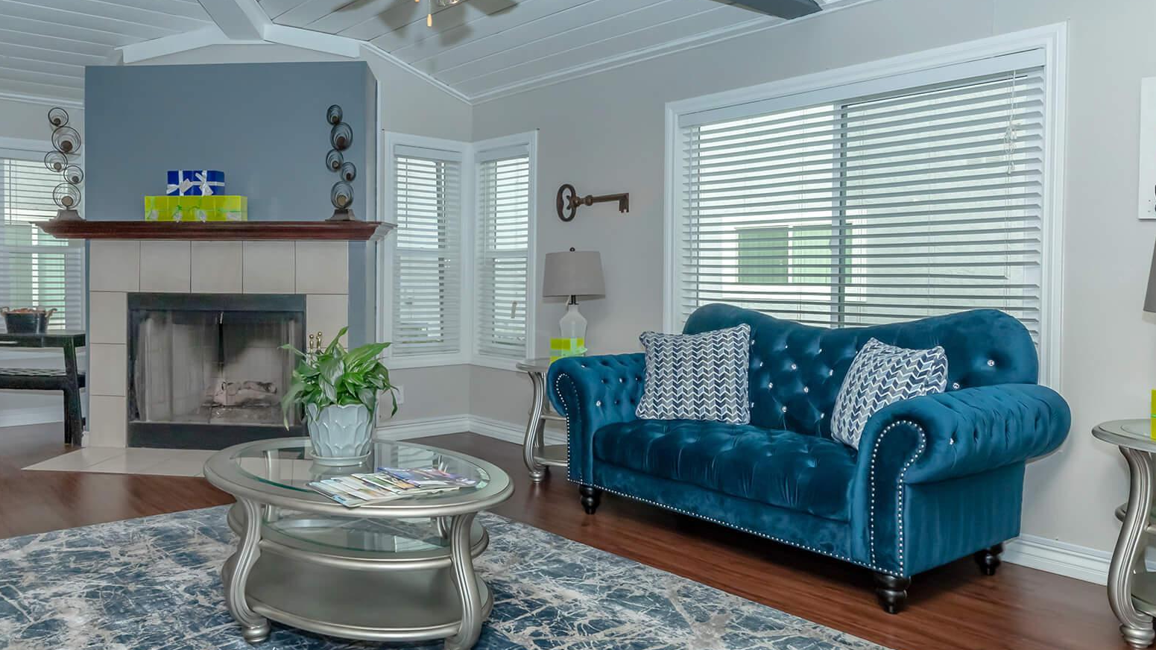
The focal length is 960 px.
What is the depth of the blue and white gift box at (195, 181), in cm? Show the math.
Endpoints: (166, 182), (225, 182)
Actual span ~ 36.4 cm
Span in pixels = 225 - 166 = 59 px
Depth = focal length * actual span / span in pixels = 960 * 36.4 / 59 = 592.3 cm
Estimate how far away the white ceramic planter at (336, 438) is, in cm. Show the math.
Endpoints: (305, 425), (374, 425)
Actual span ~ 23.3 cm
Span in pixels = 374 - 305 = 69 px
Depth = focal length * actual span / span in pixels = 960 * 23.3 / 69 = 324.2 cm
